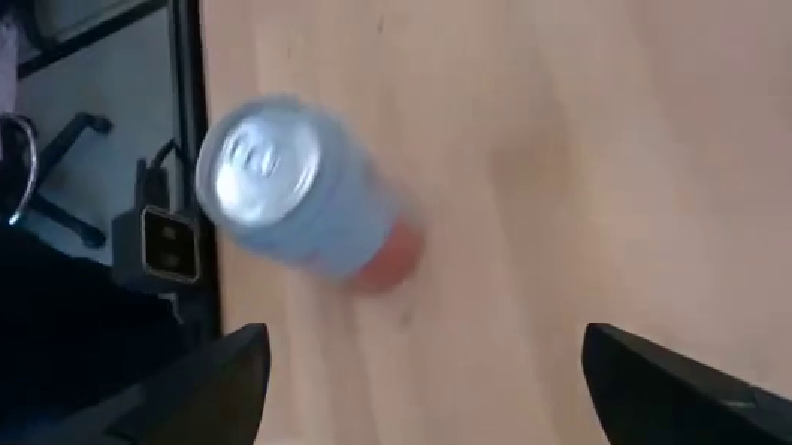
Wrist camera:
Need to align with the can near (293, 193): what's my horizontal and vertical correction, in cm?
left: 4.3; up: 1.9
Forward gap along the tool axis between gripper tips and the can near (293, 193), in cm?
7.7
How far forward, along the gripper's axis, is the lid near (257, 166) from the tips of the jaws, in cm?
8.7
